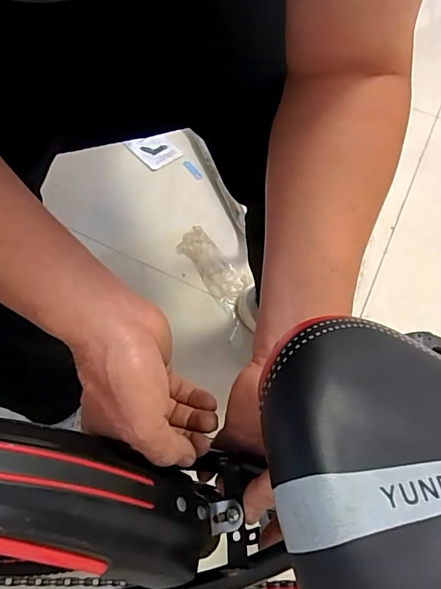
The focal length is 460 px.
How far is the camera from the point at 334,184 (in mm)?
339

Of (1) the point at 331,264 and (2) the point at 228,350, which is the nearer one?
(1) the point at 331,264

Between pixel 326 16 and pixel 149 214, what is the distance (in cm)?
73.8

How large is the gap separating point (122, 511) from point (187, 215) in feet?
2.687

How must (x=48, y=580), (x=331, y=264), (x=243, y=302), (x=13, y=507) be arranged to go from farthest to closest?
1. (x=243, y=302)
2. (x=48, y=580)
3. (x=331, y=264)
4. (x=13, y=507)

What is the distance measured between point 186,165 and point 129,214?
19.8 cm

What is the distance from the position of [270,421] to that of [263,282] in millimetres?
184

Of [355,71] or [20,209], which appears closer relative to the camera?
[20,209]

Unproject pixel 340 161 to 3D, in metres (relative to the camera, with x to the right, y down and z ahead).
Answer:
(0.089, -0.099, 0.340)

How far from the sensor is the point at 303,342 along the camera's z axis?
0.194 metres

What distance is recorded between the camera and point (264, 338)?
338 mm

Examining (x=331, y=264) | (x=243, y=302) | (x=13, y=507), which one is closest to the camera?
(x=13, y=507)

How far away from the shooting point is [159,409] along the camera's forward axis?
292 mm

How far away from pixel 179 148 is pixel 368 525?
41.58 inches

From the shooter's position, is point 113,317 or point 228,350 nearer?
point 113,317

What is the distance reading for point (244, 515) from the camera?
334 mm

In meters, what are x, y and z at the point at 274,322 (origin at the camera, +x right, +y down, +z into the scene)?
(0.039, 0.020, 0.334)

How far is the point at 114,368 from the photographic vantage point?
11.21 inches

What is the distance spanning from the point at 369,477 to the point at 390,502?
10 mm

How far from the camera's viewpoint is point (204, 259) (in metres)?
0.949

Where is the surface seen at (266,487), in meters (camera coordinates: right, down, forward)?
(0.033, 0.137, 0.325)

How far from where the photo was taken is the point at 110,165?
106.2 cm

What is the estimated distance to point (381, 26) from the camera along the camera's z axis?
31.0cm
